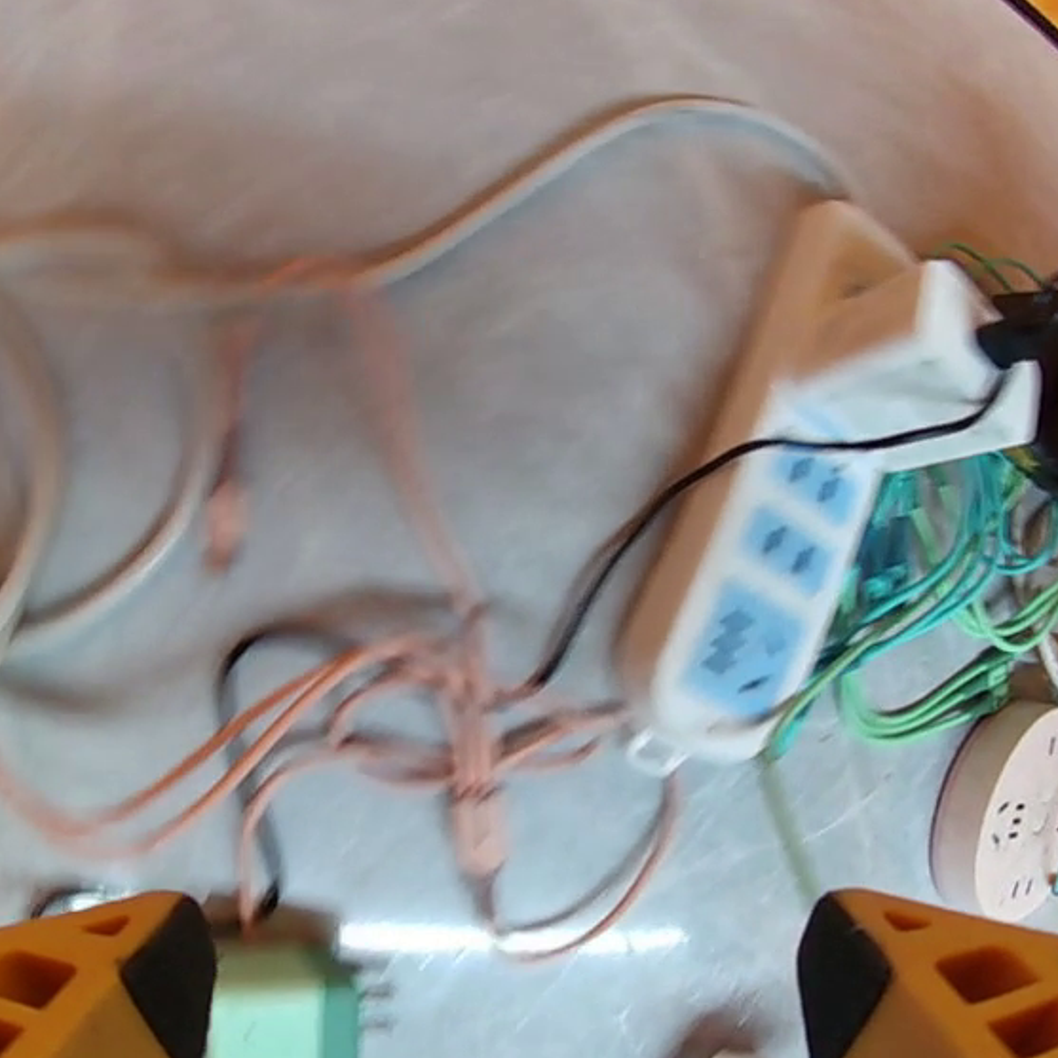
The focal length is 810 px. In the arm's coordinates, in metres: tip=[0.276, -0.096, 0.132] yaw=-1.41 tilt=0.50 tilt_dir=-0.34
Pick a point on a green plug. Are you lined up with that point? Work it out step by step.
Green plug: at (283, 1015)
Where the gripper would land: (374, 700)
Gap right in the image ≈ -0.032 m
Gap up in the image ≈ -0.080 m
Image right, in the arm's axes = (cos(yaw), sin(yaw)) = (cos(-1.41), sin(-1.41)) = (0.160, -0.987)
Image up, in the arm's axes = (-sin(yaw), cos(yaw)) = (0.987, 0.160)
Move = gap right × image right + gap up × image up = -0.032 × (0.160, -0.987) + (-0.080) × (0.987, 0.160) = (-0.084, 0.019) m
Goal = tip + move = (0.276, -0.096) + (-0.084, 0.019) = (0.192, -0.077) m
Length of the move = √((-0.084)² + 0.019²) = 0.086 m
Lined up (within 0.02 m)? 0.086 ≥ 0.02, so no
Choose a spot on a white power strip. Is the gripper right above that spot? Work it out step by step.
White power strip: at (760, 570)
Where the gripper would land: (374, 700)
Gap right in the image ≈ 0.106 m
Gap up in the image ≈ 0.033 m
Image right, in the arm's axes = (cos(yaw), sin(yaw)) = (cos(-1.41), sin(-1.41)) = (0.160, -0.987)
Image up, in the arm's axes = (-sin(yaw), cos(yaw)) = (0.987, 0.160)
Move = gap right × image right + gap up × image up = 0.106 × (0.160, -0.987) + 0.033 × (0.987, 0.160) = (0.050, -0.099) m
Goal = tip + move = (0.276, -0.096) + (0.050, -0.099) = (0.326, -0.195) m
Length of the move = √(0.050² + (-0.099)²) = 0.111 m
Lined up (within 0.02 m)? 0.111 ≥ 0.02, so no
